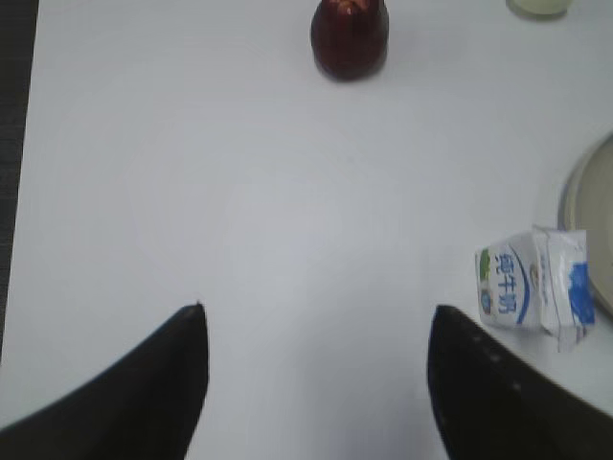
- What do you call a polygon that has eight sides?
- An octagon
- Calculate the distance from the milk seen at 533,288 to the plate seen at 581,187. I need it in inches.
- 5.9 in.
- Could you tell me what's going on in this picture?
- A gripper's two dark fingers reach over a white tabletop that holds a small blue and white carton, a dark red round object and part of a pale round dish.
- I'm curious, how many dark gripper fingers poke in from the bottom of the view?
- There are two dark gripper fingers.
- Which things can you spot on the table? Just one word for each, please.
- Carton, plate, apple
